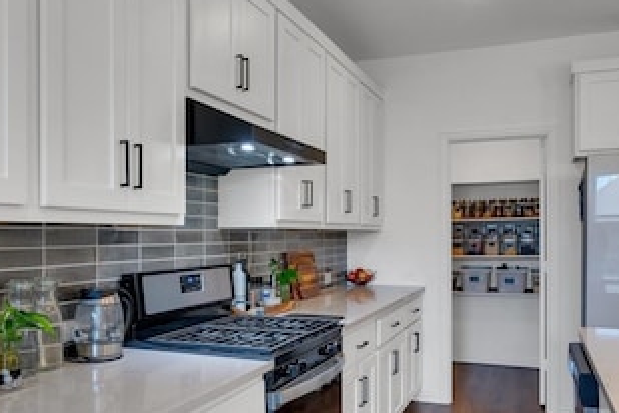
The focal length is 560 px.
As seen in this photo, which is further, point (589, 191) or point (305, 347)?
point (589, 191)

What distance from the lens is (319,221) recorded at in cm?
311

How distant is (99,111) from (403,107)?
3.19 metres

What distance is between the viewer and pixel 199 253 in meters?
2.55

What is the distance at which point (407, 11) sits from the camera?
350 cm

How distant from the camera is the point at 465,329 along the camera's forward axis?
5.53 metres

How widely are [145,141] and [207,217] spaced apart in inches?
39.0

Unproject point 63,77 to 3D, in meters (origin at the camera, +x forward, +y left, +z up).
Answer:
(1.40, 0.62, 0.32)

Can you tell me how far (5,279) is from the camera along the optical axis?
1.58 metres

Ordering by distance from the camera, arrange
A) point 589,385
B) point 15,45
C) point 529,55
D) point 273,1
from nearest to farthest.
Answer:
1. point 15,45
2. point 589,385
3. point 273,1
4. point 529,55

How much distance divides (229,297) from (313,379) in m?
0.77

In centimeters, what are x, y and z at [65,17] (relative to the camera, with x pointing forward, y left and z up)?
(141, 61, 47)

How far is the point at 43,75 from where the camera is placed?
52.8 inches

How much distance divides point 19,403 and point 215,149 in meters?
1.16

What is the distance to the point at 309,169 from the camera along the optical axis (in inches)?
119

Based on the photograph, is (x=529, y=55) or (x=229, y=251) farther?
(x=529, y=55)

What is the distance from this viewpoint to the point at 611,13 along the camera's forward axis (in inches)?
139

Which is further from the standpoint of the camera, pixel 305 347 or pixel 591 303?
pixel 591 303

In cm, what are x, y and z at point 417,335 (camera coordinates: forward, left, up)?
(405, -78, -95)

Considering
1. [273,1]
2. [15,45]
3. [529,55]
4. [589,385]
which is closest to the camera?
[15,45]

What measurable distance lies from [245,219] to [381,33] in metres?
1.91

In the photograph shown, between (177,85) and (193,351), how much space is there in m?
0.88

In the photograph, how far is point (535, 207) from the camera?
17.6 ft
